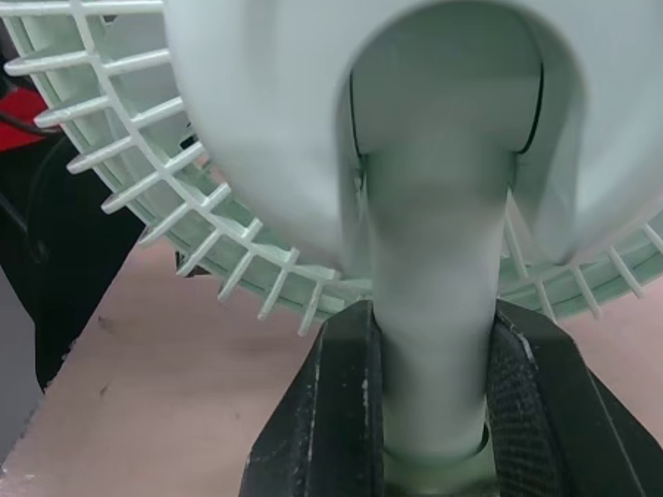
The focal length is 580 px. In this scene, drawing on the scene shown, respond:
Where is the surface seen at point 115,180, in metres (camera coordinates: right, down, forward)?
(-0.035, -0.011, 0.097)

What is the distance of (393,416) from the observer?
88 millimetres

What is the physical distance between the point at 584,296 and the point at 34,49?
0.100m

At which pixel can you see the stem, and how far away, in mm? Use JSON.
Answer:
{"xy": [432, 278], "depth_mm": 73}

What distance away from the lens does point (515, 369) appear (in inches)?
2.77

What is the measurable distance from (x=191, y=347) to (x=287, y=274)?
0.179m

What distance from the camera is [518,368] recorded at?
0.069 meters

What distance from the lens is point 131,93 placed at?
0.092 meters

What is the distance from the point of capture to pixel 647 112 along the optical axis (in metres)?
0.055

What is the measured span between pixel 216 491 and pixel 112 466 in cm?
4.3

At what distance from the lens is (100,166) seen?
0.097 m

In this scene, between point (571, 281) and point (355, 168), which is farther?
point (571, 281)

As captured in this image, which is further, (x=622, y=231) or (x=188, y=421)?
(x=188, y=421)

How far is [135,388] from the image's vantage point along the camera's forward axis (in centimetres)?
25.0

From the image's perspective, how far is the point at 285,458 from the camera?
6.2cm

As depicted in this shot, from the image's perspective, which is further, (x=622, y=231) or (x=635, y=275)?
(x=635, y=275)

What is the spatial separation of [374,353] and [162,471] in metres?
0.172

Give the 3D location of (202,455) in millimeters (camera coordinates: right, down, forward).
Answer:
(-48, 78, 219)
